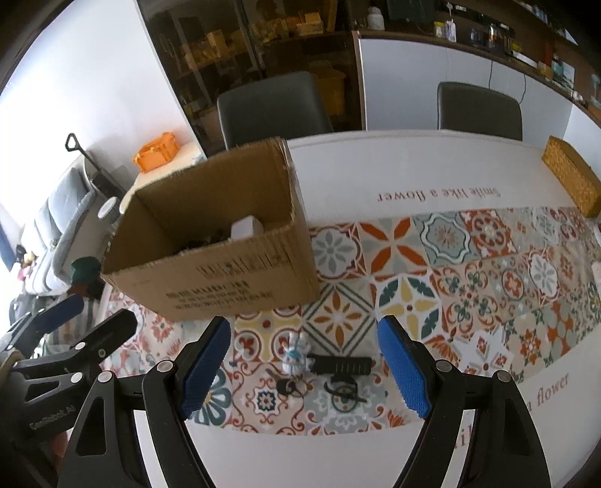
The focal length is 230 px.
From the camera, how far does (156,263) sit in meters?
0.18

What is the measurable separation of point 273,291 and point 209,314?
0.11 meters

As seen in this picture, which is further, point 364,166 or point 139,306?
point 364,166

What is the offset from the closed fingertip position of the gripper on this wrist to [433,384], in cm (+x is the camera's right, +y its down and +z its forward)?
(4.5, 0.8, -6.5)

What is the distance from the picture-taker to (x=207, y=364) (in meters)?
0.08

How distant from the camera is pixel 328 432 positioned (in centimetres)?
20.2

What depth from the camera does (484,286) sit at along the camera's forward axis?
252mm

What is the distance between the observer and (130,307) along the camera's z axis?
0.34m

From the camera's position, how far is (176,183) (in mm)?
270

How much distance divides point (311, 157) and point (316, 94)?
0.42 m

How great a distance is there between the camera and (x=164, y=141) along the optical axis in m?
1.12

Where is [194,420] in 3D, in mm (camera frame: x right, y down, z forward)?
(-145, 215, 226)

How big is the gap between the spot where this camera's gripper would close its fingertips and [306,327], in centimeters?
15.6

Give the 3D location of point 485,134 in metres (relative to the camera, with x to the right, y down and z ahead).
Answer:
(0.543, -0.370, 0.458)

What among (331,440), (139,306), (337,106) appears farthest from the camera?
(337,106)

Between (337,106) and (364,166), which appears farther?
(337,106)

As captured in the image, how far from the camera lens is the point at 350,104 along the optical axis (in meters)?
0.96

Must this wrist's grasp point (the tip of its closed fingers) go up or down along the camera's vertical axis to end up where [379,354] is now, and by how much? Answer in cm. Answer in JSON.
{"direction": "down", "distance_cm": 7.4}

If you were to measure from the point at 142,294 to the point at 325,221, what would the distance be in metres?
0.28

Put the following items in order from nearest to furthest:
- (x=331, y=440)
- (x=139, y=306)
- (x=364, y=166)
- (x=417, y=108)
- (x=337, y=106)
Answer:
(x=331, y=440) < (x=139, y=306) < (x=364, y=166) < (x=417, y=108) < (x=337, y=106)

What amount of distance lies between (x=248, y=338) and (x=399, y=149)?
1.562 ft

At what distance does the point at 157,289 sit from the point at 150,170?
1472 mm

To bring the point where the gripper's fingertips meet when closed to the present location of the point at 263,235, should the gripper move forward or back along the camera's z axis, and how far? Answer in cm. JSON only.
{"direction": "forward", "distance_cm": 3.6}

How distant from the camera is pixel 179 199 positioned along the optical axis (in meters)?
0.29

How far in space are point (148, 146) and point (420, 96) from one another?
1.66 meters

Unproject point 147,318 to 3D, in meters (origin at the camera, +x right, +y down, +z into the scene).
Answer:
(-0.270, 0.104, 0.324)

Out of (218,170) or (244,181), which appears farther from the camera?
(244,181)
